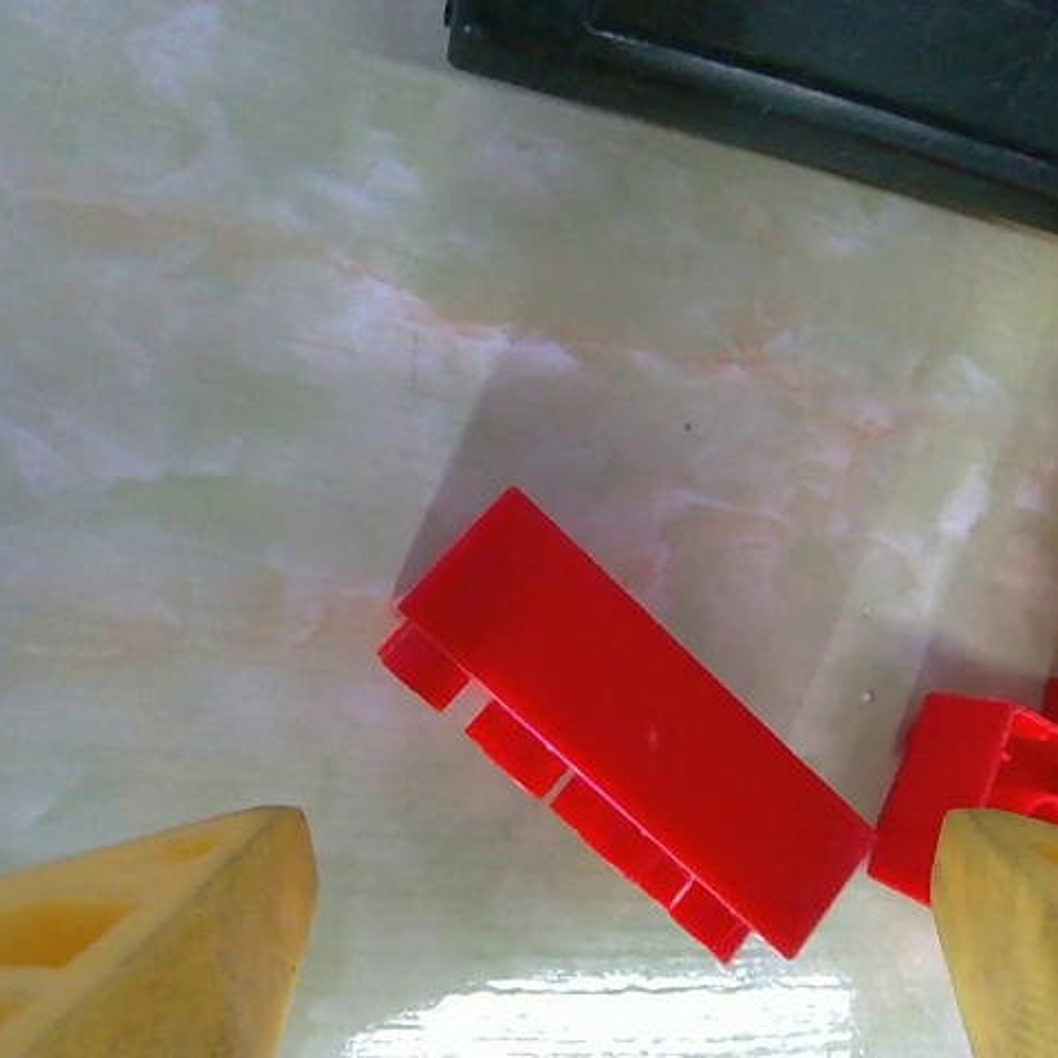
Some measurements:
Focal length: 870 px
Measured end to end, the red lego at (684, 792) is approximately 6 cm.
